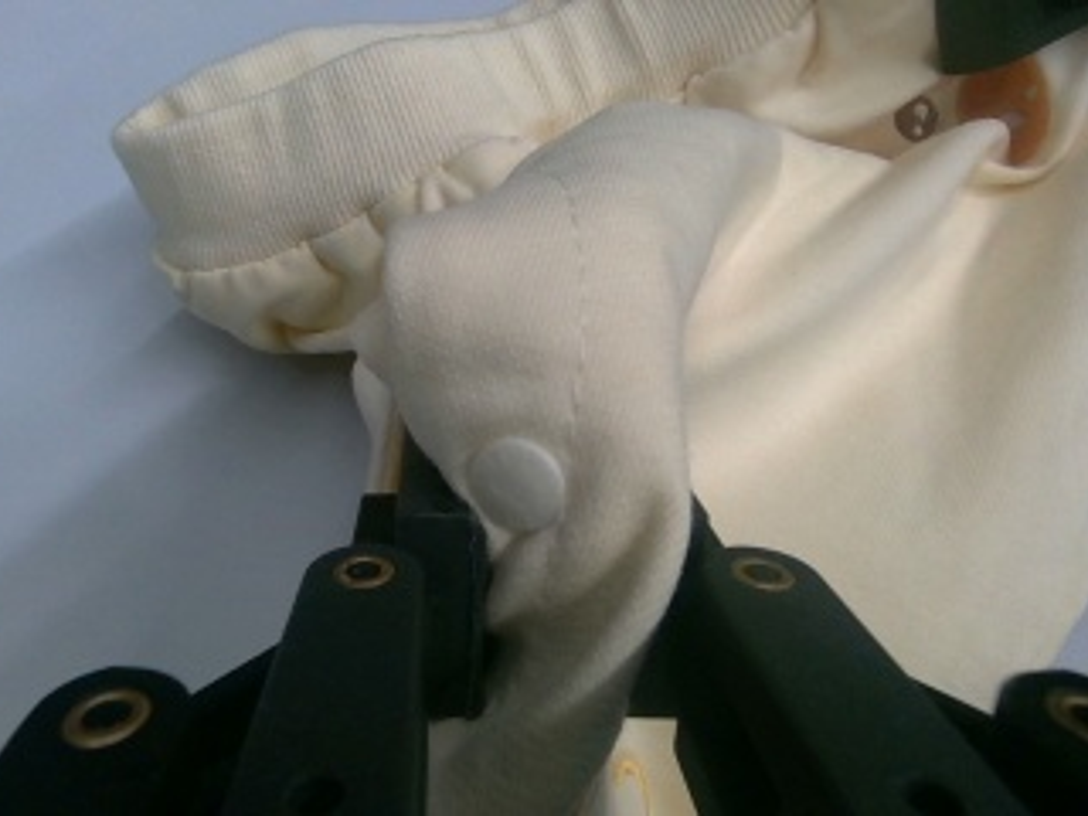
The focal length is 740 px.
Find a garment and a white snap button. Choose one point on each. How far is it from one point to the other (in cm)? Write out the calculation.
Garment: at (821, 341), depth: about 12.8 cm
White snap button: at (518, 481), depth: about 7.8 cm
Gap in the image plane: about 6.0 cm
Depth gap = 12.8 - 7.8 = 5.0 cm
Straight-line distance = sqrt(gap in the image plane^2 + depth gap^2) = sqrt(6.0^2 + 5.0^2) = 7.8 cm
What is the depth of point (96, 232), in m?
0.206
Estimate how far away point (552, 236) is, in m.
0.080
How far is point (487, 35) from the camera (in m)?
0.153
